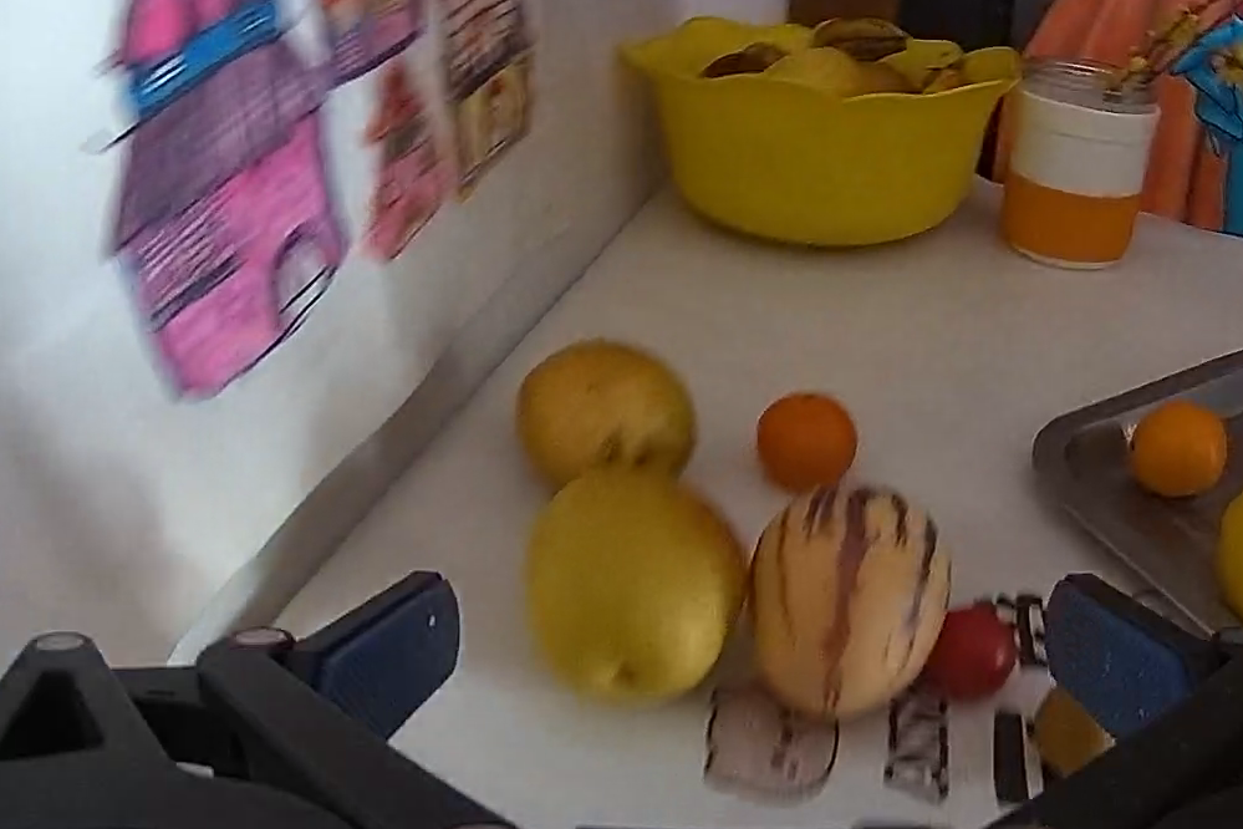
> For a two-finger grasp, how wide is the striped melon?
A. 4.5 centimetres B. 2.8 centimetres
A. 4.5 centimetres
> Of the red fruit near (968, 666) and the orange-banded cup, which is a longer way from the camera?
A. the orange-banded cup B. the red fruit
A. the orange-banded cup
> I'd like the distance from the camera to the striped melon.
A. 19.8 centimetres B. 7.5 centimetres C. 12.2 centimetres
A. 19.8 centimetres
